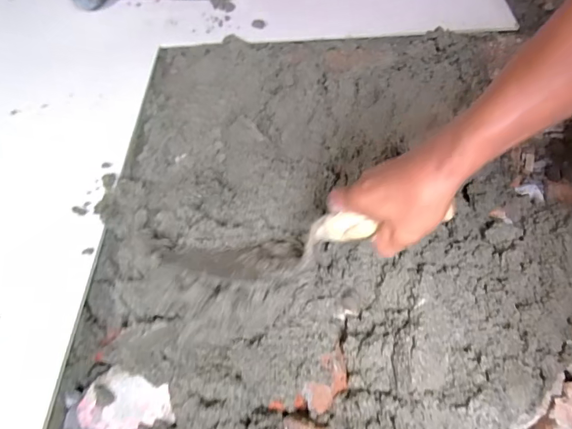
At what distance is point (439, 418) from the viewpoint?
36.5 cm

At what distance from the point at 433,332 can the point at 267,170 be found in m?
0.260

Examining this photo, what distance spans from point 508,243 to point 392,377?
0.201m

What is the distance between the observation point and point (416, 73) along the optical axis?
567 mm

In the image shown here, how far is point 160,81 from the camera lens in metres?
0.657

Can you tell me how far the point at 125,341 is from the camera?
43.1 centimetres

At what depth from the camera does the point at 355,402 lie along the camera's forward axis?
381 mm

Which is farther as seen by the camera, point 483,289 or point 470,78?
point 470,78

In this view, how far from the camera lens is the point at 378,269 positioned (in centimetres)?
44.2

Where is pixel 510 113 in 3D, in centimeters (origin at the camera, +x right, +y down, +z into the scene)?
(15.6, -7.0, 26.8)

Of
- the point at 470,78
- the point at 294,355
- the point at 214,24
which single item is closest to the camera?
the point at 294,355

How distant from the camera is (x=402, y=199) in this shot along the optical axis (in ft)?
1.043

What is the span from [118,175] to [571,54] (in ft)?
1.629

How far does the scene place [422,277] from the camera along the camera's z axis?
1.356 ft

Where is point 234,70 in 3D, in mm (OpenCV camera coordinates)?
(-82, -233, 654)

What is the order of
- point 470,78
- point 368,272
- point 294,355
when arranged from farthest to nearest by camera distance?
point 470,78 → point 368,272 → point 294,355

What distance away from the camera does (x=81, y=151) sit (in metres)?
0.564

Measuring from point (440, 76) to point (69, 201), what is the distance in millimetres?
515

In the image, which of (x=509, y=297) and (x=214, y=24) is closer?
(x=509, y=297)

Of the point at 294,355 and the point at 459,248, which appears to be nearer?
the point at 294,355

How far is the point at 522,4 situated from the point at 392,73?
31.6 centimetres

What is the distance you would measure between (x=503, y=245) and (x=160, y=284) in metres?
0.377

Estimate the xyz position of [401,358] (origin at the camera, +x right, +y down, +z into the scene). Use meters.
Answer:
(0.110, 0.137, 0.381)
